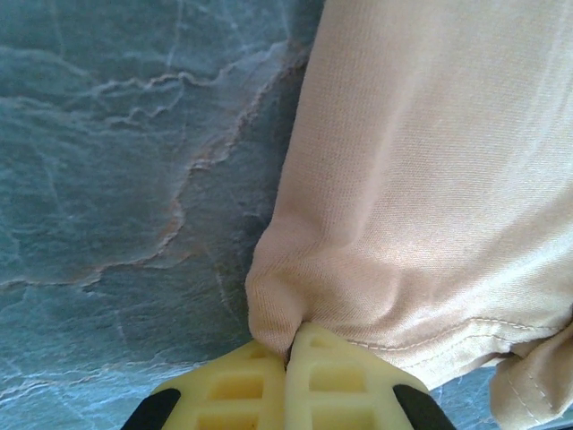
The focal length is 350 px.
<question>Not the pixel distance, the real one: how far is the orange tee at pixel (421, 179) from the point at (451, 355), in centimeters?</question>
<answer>around 7.9cm</answer>
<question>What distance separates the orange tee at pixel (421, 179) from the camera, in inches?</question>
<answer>around 2.9in</answer>
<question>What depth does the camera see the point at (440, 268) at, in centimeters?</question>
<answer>around 9.3cm</answer>
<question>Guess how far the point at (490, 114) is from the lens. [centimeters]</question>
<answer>around 7.1cm</answer>
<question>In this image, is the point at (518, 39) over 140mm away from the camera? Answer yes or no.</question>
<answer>no</answer>
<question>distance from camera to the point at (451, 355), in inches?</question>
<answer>around 4.8in</answer>
